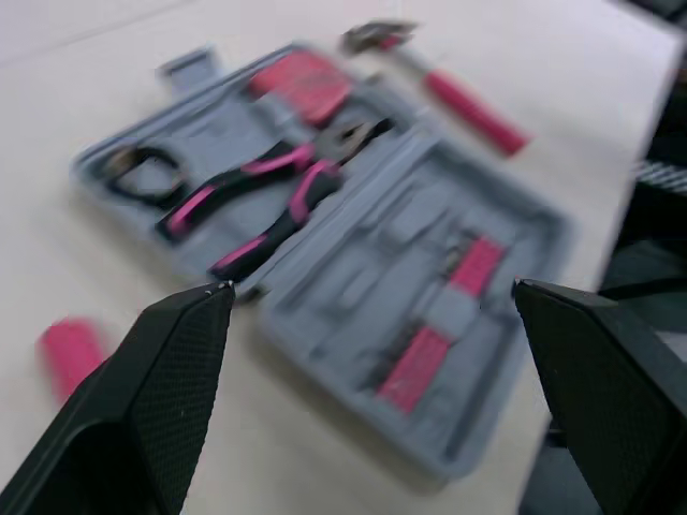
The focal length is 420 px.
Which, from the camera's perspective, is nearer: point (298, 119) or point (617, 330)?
point (617, 330)

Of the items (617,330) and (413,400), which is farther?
(413,400)

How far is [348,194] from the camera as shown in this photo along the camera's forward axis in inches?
10.97

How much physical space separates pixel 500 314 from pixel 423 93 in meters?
0.229

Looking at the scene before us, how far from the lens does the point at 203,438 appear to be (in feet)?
0.260

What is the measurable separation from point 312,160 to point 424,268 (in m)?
0.102

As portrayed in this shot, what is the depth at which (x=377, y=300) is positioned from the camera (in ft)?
0.821

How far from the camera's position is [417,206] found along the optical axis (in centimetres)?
29.7

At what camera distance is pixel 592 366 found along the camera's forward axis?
7.1cm

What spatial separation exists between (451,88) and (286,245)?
23.3 centimetres

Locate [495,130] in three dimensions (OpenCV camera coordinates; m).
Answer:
(0.127, -0.106, 0.358)

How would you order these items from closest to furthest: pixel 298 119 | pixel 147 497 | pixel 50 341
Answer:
1. pixel 147 497
2. pixel 50 341
3. pixel 298 119

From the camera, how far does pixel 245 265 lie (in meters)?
0.230

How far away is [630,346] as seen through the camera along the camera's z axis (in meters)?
0.065

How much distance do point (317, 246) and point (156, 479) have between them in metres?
0.197

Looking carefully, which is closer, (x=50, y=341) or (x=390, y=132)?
(x=50, y=341)

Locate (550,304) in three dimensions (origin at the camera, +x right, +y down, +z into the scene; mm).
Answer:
(42, 10, 87)

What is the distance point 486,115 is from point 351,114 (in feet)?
0.409

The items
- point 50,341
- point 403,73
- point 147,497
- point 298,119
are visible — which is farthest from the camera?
point 403,73

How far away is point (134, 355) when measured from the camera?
2.50 inches

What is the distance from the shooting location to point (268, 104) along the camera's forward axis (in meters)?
0.297

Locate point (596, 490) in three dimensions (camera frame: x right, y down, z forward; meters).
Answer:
(0.042, 0.039, 0.069)
